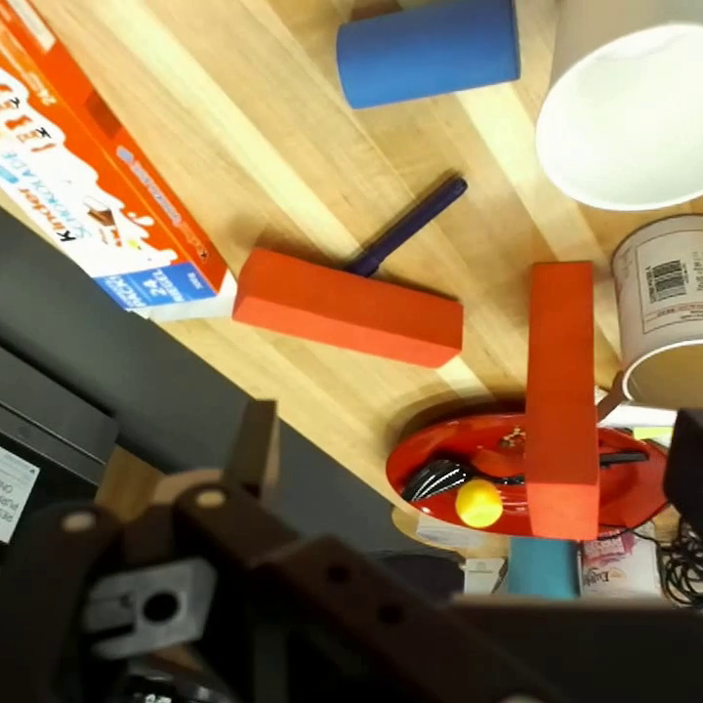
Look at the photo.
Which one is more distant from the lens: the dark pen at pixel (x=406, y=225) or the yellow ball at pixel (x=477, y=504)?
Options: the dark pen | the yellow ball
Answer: the yellow ball
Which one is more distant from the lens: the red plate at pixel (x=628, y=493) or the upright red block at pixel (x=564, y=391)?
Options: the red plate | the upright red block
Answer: the red plate
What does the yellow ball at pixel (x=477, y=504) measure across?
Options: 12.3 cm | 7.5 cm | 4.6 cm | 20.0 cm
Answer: 4.6 cm
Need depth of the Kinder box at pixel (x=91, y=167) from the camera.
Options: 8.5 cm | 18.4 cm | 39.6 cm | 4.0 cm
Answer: 39.6 cm
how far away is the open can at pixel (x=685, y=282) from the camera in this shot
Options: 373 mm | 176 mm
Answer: 373 mm
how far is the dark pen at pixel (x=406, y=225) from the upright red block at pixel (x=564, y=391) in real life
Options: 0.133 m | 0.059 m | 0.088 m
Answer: 0.133 m
